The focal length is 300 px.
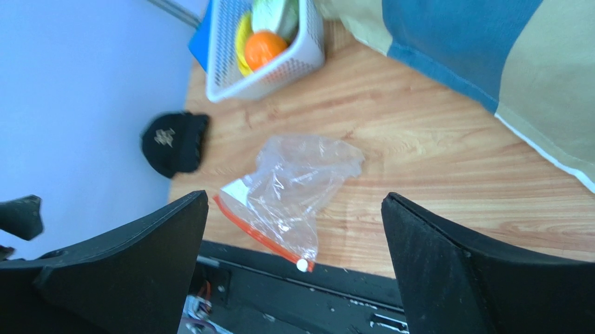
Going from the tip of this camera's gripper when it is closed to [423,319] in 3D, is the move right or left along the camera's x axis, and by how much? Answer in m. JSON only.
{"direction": "right", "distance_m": 0.045}

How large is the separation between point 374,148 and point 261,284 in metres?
0.312

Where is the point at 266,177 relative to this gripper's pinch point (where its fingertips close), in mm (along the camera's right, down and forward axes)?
(-51, 4, 411)

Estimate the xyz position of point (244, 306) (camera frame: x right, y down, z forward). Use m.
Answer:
(-0.091, 0.261, 0.554)

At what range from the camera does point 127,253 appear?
0.081 metres

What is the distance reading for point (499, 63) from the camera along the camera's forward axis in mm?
261

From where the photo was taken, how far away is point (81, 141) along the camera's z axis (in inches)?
29.17

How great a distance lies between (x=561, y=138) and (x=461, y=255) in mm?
273

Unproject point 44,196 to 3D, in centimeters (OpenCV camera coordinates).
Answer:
(-58.4, 7.3, 69.5)

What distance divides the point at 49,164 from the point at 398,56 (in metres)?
0.788

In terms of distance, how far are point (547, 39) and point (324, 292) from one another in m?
0.394

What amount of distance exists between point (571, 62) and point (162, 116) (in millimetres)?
812

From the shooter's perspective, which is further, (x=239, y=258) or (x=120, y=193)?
(x=120, y=193)

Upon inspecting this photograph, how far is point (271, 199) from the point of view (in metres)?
0.556

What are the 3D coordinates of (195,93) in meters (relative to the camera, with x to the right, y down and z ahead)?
(-0.290, -0.215, 0.879)

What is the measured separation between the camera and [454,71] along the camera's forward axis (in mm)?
338

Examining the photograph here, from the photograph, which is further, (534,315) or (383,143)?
(383,143)

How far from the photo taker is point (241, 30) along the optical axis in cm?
61.6

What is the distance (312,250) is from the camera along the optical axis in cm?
47.8

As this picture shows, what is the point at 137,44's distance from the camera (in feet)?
2.725

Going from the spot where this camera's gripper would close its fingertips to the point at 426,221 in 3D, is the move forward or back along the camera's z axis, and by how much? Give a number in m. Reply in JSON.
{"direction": "back", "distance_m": 0.046}

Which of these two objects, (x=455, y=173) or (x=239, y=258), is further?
(x=239, y=258)

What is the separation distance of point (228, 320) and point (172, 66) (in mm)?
719

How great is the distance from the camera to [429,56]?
1.173 feet

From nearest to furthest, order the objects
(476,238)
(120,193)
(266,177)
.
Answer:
(476,238) → (266,177) → (120,193)

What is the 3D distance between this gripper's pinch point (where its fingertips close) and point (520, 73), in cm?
23.6

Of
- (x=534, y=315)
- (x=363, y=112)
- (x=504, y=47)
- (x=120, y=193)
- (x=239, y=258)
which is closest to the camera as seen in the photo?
(x=534, y=315)
